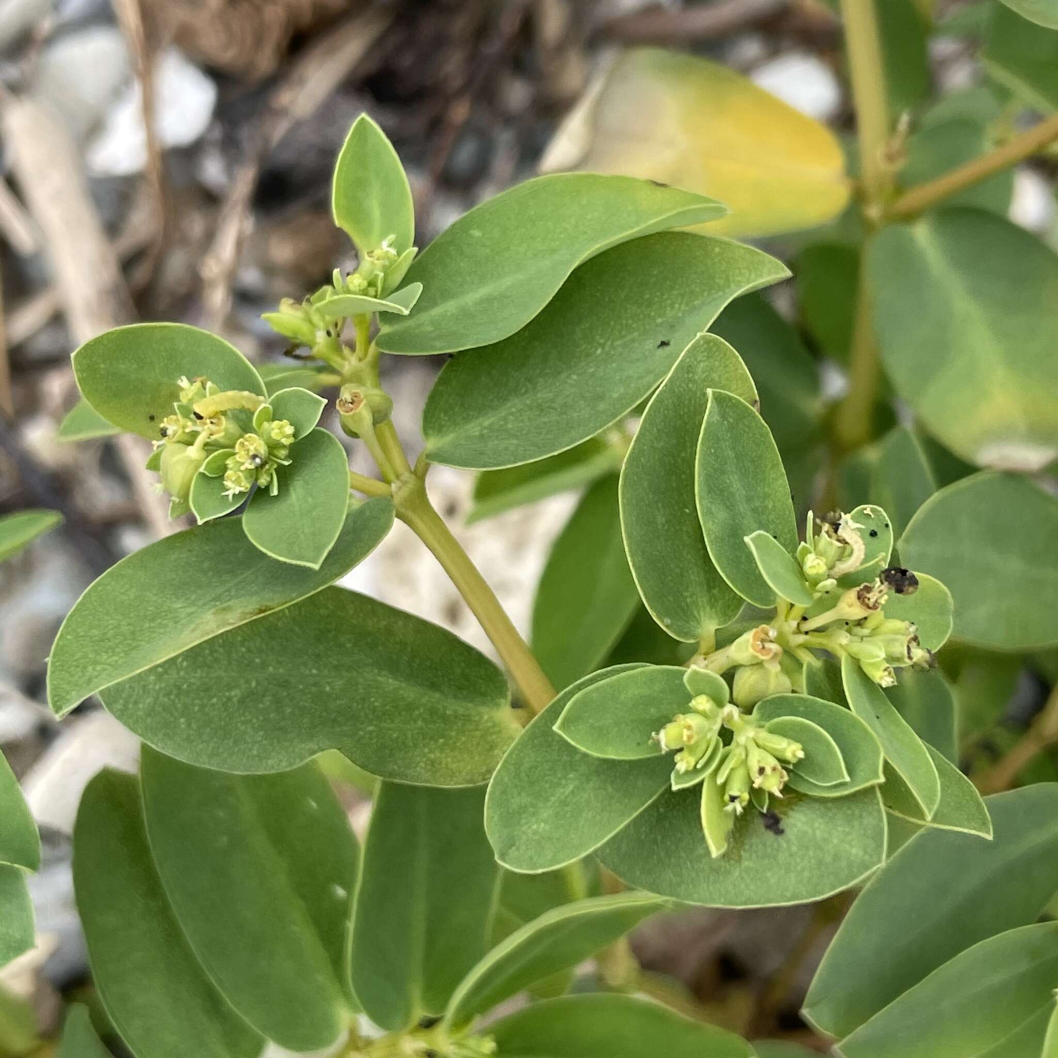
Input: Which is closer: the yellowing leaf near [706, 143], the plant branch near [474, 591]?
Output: plant branch
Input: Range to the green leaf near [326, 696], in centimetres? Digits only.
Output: 8.5
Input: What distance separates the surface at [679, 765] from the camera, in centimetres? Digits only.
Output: 7.8
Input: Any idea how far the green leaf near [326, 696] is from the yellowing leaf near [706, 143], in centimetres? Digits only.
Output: 5.0
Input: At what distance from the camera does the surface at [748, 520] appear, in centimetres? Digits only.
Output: 8.1
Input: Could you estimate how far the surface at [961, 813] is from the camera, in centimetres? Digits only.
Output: 8.0
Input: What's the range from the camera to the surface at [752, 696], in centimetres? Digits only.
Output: 8.0
